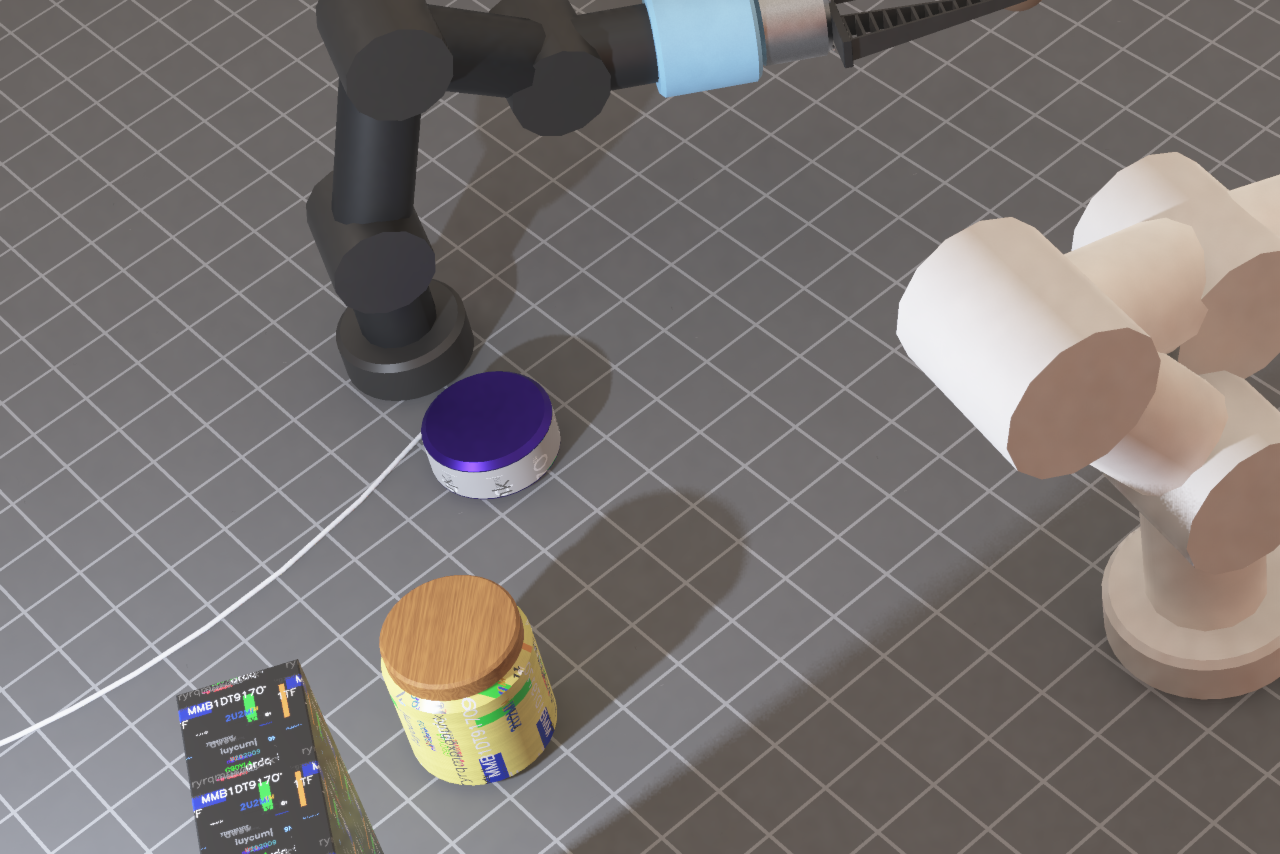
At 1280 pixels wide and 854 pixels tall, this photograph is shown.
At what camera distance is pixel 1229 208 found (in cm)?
147.6

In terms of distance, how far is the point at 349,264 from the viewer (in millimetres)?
1747

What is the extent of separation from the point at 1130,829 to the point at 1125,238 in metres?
0.33

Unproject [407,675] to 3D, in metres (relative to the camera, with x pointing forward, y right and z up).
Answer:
(1.562, -0.130, -0.139)

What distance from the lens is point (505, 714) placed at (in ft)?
5.18

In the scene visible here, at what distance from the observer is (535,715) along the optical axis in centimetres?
160.2

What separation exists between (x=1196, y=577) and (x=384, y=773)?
18.98 inches

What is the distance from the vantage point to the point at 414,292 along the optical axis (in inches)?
70.12

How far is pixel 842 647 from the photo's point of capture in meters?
1.64

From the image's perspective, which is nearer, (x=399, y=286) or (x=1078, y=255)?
(x=1078, y=255)

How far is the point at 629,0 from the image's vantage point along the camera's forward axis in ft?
6.81

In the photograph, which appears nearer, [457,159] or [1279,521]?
[1279,521]

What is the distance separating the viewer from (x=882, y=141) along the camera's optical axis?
1925 mm

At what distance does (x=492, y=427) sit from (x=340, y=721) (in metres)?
0.21

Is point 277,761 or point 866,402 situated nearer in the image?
point 277,761

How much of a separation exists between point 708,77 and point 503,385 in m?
0.24

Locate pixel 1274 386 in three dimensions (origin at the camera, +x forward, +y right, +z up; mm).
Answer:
(1716, 389, 25)
